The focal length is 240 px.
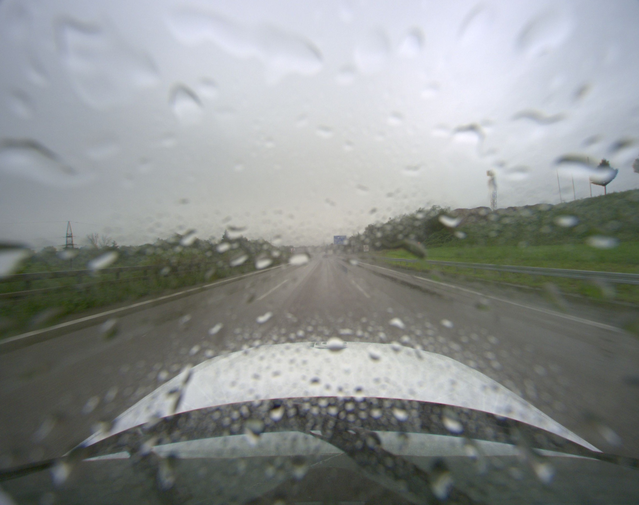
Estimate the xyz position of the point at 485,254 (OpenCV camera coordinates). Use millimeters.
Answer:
(14407, 295, 21357)

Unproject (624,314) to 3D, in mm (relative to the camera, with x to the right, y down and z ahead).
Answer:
(6724, 1402, 5348)

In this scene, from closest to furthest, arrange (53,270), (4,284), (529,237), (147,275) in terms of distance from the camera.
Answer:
(4,284) < (53,270) < (147,275) < (529,237)

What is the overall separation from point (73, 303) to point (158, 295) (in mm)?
3205

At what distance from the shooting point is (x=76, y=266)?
26.6 feet

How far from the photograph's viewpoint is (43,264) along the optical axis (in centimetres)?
841

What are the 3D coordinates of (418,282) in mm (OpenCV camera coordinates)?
(4619, 1501, 11728)

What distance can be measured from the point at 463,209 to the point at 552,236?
153 feet

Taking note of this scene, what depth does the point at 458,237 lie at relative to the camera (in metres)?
52.4

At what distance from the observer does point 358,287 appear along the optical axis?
196 feet

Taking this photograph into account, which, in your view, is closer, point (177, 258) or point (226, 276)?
point (177, 258)

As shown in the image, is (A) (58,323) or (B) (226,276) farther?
(B) (226,276)

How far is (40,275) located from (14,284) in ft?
1.65

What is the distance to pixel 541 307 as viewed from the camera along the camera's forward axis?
6.18 meters

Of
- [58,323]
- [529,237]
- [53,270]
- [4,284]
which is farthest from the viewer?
[529,237]

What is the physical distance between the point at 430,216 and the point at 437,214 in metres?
1.90

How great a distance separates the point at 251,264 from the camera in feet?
75.6

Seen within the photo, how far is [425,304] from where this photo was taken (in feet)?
22.3

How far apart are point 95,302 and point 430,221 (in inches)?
2614

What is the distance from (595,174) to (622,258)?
39047 millimetres

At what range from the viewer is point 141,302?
7900 mm

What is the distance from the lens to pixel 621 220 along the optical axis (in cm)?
2448

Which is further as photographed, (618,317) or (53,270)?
(53,270)
